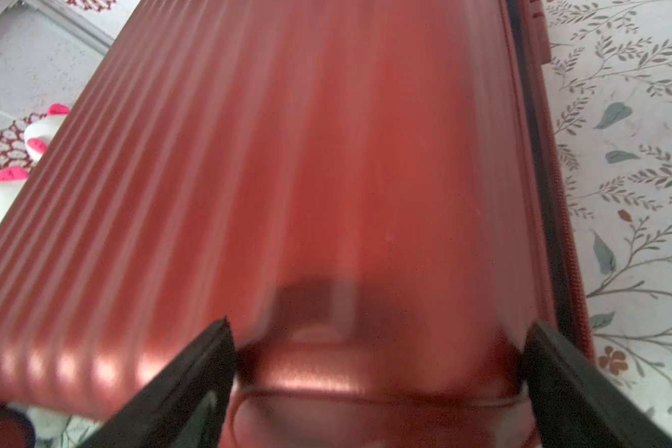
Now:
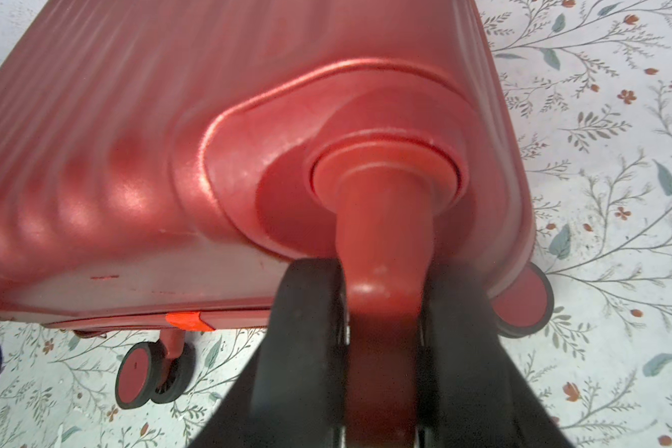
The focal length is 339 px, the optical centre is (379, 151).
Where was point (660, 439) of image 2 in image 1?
out of view
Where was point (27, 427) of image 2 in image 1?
hidden
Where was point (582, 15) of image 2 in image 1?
out of view
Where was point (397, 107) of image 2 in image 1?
moved
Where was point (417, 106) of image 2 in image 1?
moved
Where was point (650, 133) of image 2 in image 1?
out of view
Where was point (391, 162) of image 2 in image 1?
moved
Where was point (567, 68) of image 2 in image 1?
out of view
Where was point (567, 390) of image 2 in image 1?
out of view
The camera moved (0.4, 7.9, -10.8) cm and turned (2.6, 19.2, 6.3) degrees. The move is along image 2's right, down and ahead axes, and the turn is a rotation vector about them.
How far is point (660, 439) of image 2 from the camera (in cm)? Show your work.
Match in image 1: out of view, so can't triangulate
Depth by eye ≈ 24.3 cm
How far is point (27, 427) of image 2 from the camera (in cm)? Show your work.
Match in image 1: hidden, so can't triangulate
Depth by eye ≈ 41.2 cm
